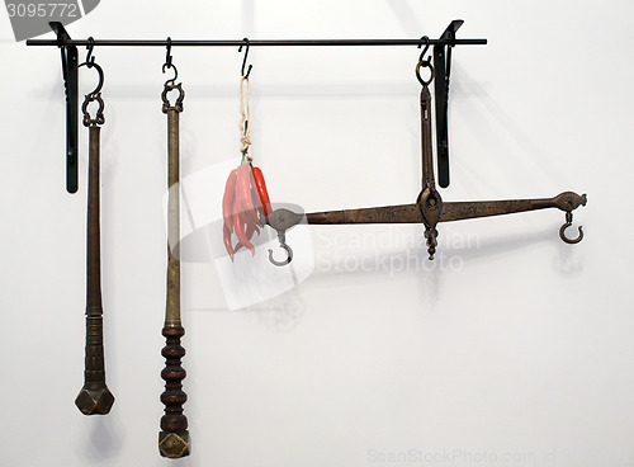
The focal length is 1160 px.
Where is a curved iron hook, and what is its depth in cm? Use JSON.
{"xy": [424, 64], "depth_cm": 177.9}
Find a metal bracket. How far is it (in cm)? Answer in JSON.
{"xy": [70, 103], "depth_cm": 174.9}
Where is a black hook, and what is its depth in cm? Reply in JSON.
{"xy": [93, 66], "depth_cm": 176.1}
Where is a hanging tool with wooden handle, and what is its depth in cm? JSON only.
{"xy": [174, 325], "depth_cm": 170.3}
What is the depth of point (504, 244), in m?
1.814
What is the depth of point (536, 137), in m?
1.833
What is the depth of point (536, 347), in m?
1.803
